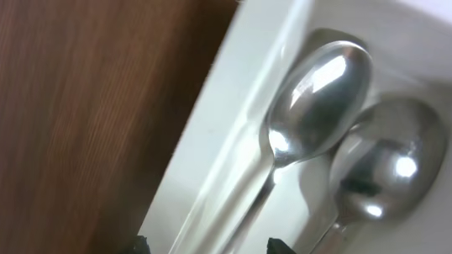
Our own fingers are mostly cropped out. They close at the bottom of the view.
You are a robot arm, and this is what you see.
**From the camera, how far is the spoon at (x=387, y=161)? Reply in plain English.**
The camera sees the spoon at (x=387, y=161) at a depth of 12.5 centimeters.

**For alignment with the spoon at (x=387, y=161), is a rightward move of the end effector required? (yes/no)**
yes

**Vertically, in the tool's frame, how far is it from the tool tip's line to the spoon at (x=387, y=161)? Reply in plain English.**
In the wrist camera image, the vertical offset of the spoon at (x=387, y=161) from the gripper's pointing line is 1.5 centimeters up.

